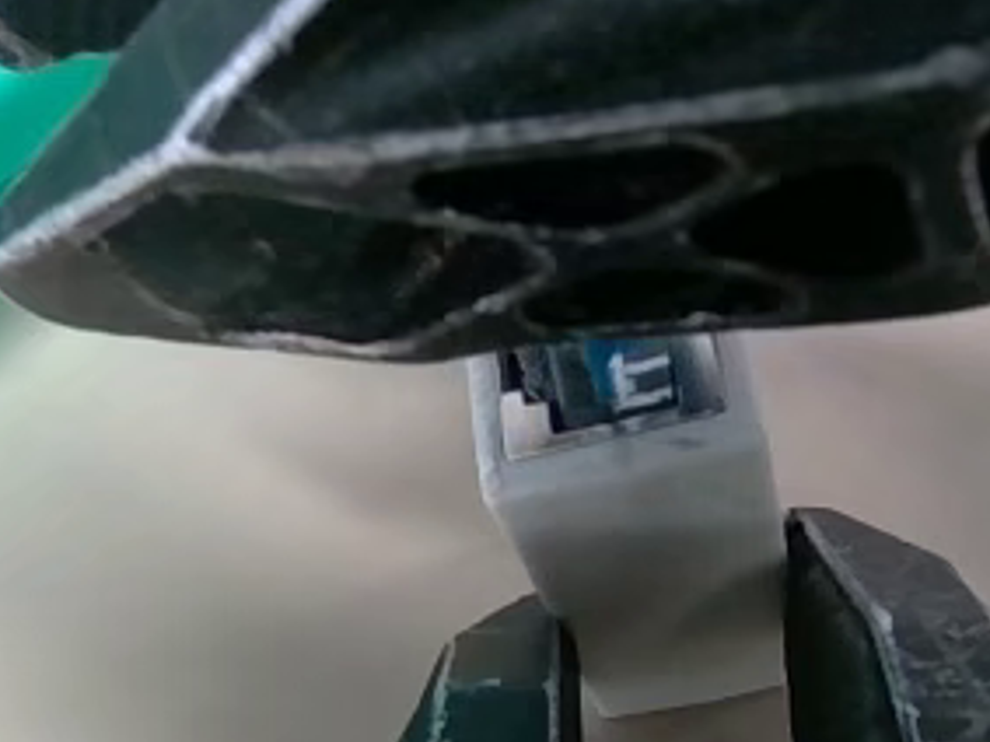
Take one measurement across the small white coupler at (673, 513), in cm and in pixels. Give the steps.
Physical size ≈ 1.7 cm
Endpoints: (514, 546), (778, 493)
Size in pixels = √((778 − 514)² + (546 − 493)²) = 269 px
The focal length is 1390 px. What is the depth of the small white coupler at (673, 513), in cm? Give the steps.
Distance = focal length × physical size ÷ size in pixels = 1390 × 1.7 ÷ 269 = 8.8 cm
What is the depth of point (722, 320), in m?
0.062
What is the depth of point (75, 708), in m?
0.115
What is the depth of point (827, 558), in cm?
8.9
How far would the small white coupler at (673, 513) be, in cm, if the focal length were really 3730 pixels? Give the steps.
Distance = focal length × physical size ÷ size in pixels = 3730 × 1.7 ÷ 269 = 23.6 cm
